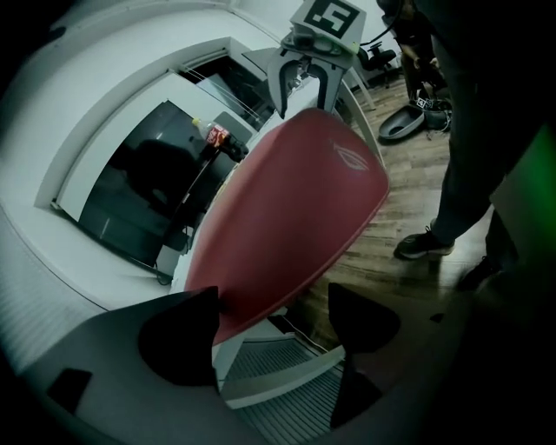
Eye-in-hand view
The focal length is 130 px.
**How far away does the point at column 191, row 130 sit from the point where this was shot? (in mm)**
In camera coordinates, the point at column 191, row 130 has a depth of 443 mm.

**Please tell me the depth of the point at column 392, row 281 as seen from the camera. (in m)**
Measured from the camera, the point at column 392, row 281 is 0.514 m away.

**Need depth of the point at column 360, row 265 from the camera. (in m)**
The point at column 360, row 265 sits 0.689 m from the camera.

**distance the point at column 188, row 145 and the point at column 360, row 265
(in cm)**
Straight-line distance, the point at column 188, row 145 to the point at column 360, row 265: 108.0 cm.

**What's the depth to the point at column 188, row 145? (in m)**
The range from the camera to the point at column 188, row 145 is 0.446 m.

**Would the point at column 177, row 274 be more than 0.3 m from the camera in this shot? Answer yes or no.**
Yes.

